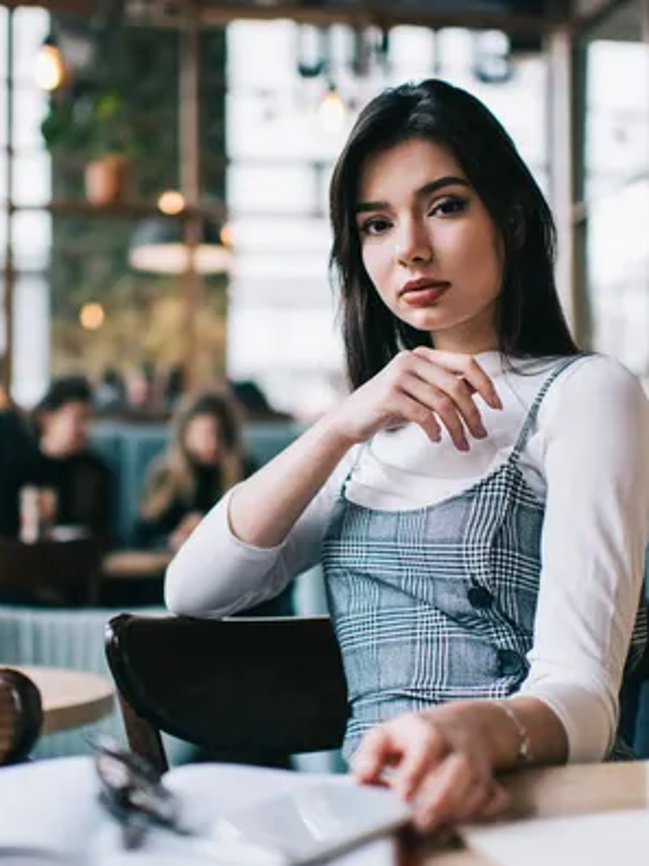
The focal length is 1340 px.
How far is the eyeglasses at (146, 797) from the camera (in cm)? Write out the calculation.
Edges: (95, 745), (145, 839)
Physical size ≈ 6.2 cm
Size in the image = √((145 − 95)² + (839 − 745)²) = 106 px
Depth = focal length × physical size ÷ size in the image = 1340 × 6.2 ÷ 106 = 78.4 cm
